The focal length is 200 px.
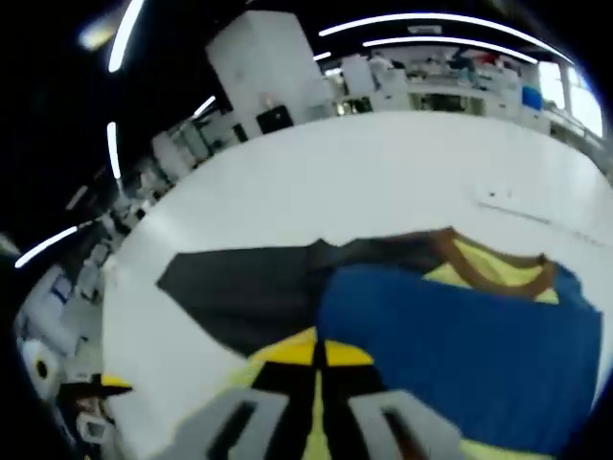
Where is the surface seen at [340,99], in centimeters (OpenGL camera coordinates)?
(27.7, 166.4, -179.5)

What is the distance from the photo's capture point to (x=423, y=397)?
88mm

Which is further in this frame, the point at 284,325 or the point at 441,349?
the point at 284,325

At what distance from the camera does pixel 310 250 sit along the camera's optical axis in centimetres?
22.5

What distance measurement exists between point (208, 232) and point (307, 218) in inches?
8.88

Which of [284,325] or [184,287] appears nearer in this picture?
[284,325]

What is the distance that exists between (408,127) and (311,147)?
28.8cm

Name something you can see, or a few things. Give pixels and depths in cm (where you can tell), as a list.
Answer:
- blue sleeve (469, 355): 9.2 cm
- brown collar (498, 268)

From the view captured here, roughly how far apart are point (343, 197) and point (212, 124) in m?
5.722

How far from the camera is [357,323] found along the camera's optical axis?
126 millimetres

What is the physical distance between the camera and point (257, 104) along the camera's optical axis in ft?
6.893

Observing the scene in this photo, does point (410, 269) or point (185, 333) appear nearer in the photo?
point (410, 269)

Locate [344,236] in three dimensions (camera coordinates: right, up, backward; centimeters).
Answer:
(3.3, 1.3, -23.1)

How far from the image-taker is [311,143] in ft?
1.849

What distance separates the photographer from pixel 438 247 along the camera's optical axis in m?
0.166

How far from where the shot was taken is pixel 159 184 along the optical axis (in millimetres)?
3962

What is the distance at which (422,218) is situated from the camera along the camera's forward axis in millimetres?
209

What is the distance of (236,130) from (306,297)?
342.8cm
